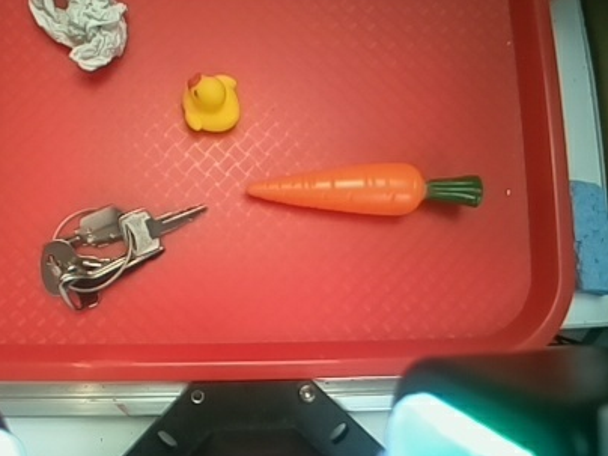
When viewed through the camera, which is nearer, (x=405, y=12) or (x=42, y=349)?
(x=42, y=349)

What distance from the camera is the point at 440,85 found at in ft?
1.04

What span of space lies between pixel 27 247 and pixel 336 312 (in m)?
0.18

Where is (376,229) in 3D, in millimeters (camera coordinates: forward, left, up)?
(298, -42, -1)

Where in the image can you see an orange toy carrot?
(358, 190)

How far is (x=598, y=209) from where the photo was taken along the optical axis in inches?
12.92

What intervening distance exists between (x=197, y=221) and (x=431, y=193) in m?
0.13

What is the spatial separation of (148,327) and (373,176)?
0.490 ft

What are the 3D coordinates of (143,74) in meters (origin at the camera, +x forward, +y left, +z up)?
(0.281, 0.091, 0.090)

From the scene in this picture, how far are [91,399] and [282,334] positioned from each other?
0.11 m

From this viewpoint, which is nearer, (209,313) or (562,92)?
(209,313)

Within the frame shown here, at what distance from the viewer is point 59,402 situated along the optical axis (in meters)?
0.25

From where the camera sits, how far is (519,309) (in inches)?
12.28

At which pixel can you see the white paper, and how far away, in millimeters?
(76, 12), 246 millimeters

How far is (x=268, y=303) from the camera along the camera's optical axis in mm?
281

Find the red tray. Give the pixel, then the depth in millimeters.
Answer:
[358, 310], 291 millimeters

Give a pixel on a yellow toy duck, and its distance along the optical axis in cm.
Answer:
(212,104), 26.5 cm

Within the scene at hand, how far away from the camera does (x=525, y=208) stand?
12.59 inches

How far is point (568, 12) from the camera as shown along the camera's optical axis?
347 mm

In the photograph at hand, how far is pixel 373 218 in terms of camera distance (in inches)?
11.75
